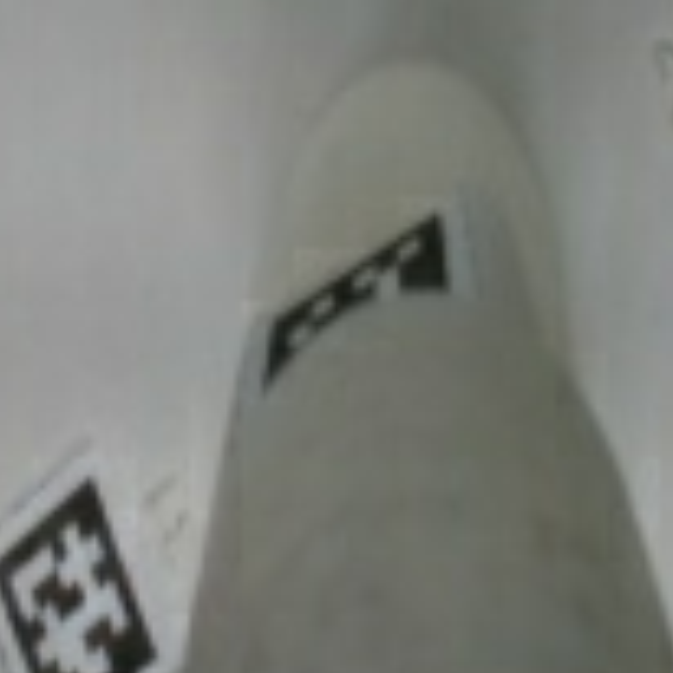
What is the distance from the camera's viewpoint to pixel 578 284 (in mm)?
151

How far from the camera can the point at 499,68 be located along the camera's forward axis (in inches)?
5.76

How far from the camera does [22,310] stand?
0.527 ft

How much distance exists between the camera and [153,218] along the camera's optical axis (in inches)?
6.15

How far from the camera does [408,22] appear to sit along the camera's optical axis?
0.147 m

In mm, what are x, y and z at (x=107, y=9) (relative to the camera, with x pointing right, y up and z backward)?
(-33, 27, -151)

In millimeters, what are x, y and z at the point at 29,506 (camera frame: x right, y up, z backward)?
(-49, -15, -167)

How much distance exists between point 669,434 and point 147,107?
0.271 ft

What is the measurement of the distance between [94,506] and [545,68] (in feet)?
0.263

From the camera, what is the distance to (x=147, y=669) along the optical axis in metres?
0.171

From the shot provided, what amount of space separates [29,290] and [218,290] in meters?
0.029

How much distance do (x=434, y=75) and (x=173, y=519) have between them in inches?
2.27

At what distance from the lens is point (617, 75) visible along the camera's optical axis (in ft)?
0.474

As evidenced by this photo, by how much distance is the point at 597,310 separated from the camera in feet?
0.496

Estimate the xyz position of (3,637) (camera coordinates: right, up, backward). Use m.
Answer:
(-0.054, -0.027, -0.172)

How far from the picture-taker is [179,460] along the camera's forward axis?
0.163m
